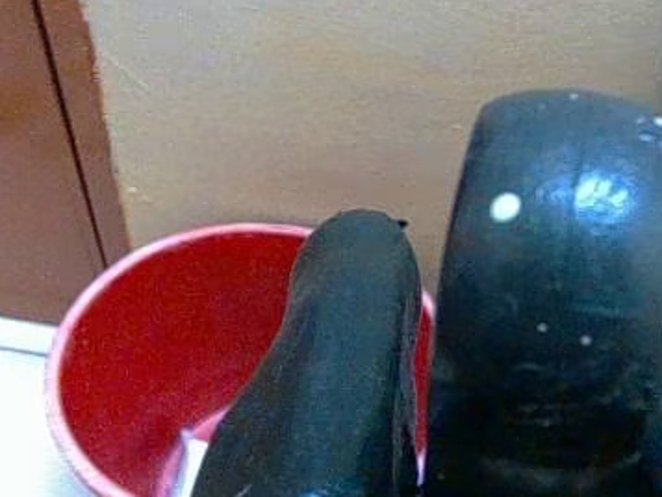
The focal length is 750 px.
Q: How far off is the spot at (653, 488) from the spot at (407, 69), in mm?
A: 481
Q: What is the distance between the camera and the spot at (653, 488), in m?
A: 0.06
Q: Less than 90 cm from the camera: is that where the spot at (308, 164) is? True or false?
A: True.
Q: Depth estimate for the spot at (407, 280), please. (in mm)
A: 81
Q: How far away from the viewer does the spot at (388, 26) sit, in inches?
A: 19
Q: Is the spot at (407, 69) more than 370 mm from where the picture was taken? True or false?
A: True.
